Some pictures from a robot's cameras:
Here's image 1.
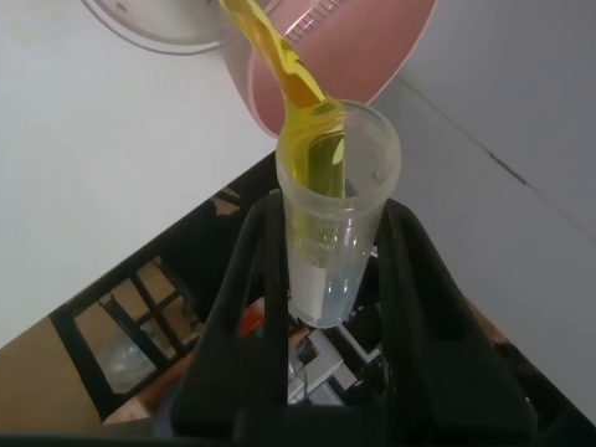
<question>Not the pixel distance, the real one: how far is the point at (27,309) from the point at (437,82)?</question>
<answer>About 17.0 inches.</answer>
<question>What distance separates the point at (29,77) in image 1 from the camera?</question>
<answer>About 8.0 inches.</answer>
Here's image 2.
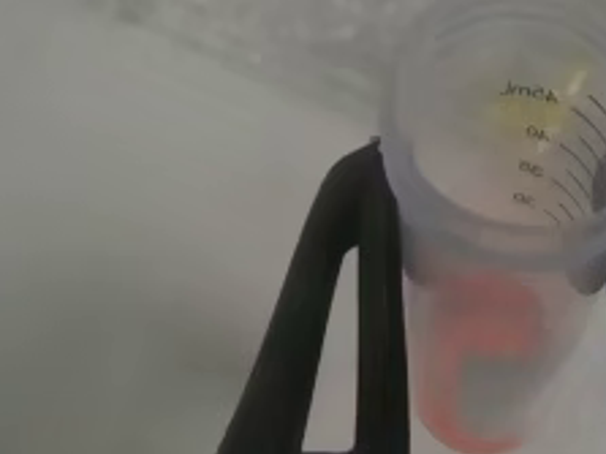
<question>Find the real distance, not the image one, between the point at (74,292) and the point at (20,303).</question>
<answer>About 0.6 inches.</answer>
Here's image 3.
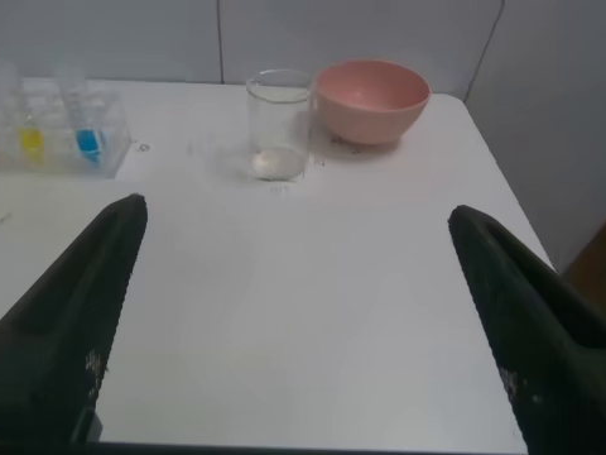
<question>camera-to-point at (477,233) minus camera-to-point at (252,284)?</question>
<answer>About -11.1 inches.</answer>
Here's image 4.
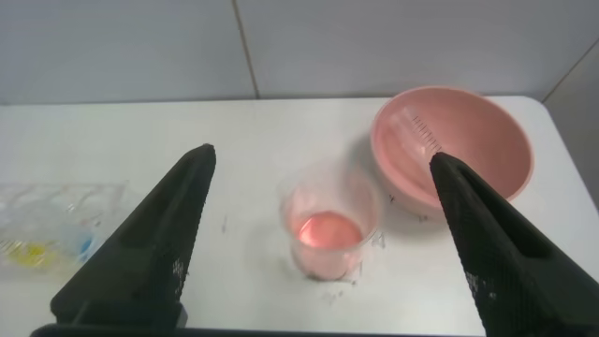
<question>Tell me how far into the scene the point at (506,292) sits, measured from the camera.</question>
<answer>About 2.9 inches.</answer>
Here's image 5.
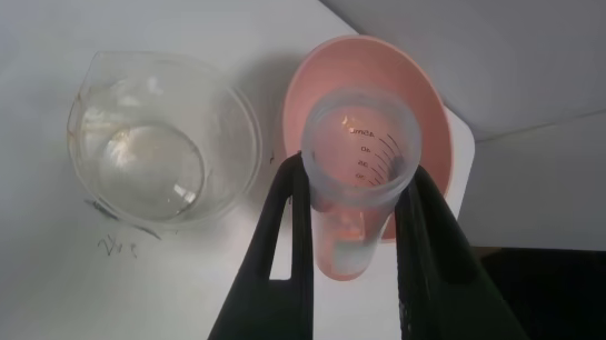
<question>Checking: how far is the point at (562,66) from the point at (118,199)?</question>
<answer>About 14.2 inches.</answer>
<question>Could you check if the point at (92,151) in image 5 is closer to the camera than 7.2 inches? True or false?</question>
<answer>False.</answer>
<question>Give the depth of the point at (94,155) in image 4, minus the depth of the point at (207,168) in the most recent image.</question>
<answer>5.7 inches.</answer>
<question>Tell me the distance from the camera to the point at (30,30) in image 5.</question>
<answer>About 9.3 inches.</answer>
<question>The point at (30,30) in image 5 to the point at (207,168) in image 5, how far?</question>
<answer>About 5.3 inches.</answer>
